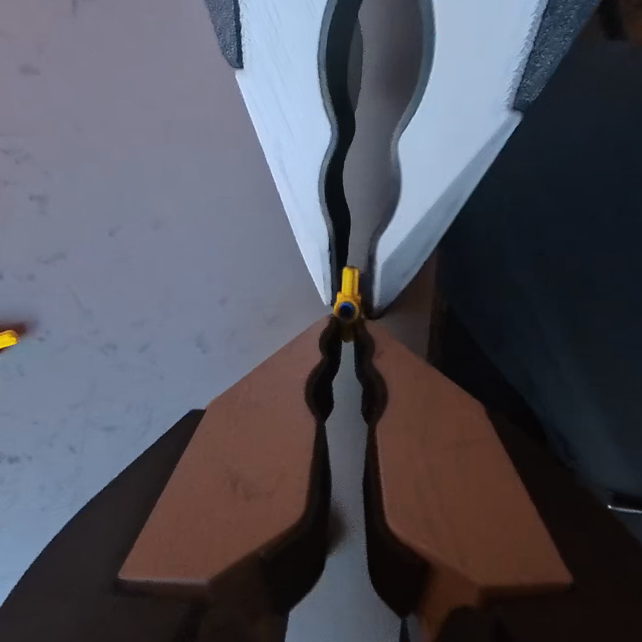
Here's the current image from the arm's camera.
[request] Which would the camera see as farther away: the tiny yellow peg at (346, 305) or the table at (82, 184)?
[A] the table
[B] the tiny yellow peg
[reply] [A]
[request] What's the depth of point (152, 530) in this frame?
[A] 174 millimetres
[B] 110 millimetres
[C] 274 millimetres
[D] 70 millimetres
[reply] [D]
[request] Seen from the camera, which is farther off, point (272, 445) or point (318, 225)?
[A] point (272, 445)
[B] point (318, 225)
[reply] [B]
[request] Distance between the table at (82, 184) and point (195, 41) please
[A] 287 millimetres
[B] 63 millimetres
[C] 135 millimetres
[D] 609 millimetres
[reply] [B]
